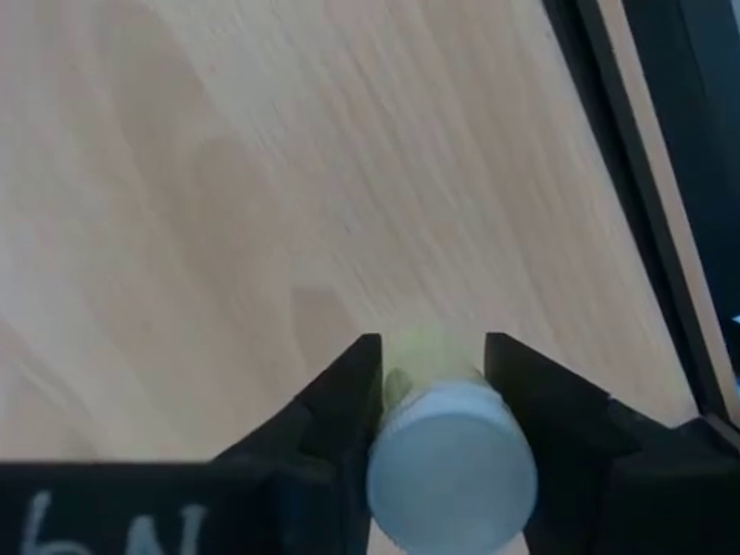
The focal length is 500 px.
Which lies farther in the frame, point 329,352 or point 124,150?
point 329,352

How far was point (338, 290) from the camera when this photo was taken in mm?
161

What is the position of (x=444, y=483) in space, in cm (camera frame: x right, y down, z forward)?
(1.1, 3.0, 7.4)

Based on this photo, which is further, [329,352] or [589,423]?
[329,352]

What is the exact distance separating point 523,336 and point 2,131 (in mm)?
171

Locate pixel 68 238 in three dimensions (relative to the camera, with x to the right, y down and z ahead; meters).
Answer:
(-0.092, -0.012, 0.152)

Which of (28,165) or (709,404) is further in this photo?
(709,404)

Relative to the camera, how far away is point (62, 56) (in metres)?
0.136

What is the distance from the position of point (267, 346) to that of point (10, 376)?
132mm

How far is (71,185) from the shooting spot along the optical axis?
147 millimetres

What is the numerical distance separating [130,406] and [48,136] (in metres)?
0.090

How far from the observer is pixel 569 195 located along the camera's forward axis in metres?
0.153

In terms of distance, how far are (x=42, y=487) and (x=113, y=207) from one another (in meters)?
0.133

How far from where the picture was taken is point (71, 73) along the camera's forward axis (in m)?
0.137

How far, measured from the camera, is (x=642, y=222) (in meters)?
0.164

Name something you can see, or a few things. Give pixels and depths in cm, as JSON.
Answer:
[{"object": "yellow-green bottle", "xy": [449, 447], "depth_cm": 7.3}]

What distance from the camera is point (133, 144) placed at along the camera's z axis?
144 millimetres

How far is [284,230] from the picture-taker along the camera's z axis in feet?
0.505
